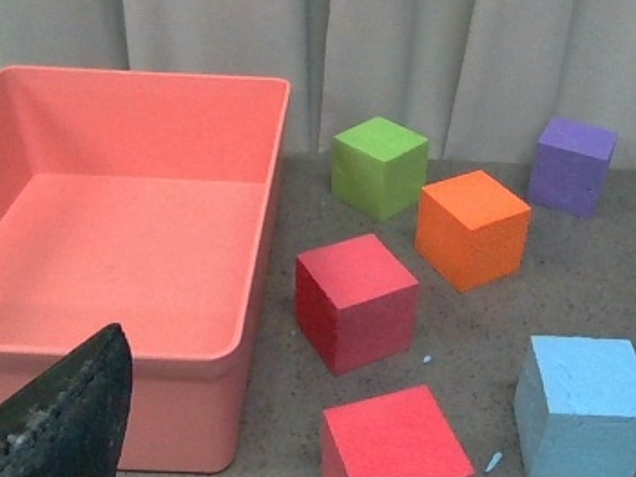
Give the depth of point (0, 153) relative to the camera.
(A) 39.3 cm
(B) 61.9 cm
B
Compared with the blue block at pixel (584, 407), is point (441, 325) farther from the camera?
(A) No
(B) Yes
B
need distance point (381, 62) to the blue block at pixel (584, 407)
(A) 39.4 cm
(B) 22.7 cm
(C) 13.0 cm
A
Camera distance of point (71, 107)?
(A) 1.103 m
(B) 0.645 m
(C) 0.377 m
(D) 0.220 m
B
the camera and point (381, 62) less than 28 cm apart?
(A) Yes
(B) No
B
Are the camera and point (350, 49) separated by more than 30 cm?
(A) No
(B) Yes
B
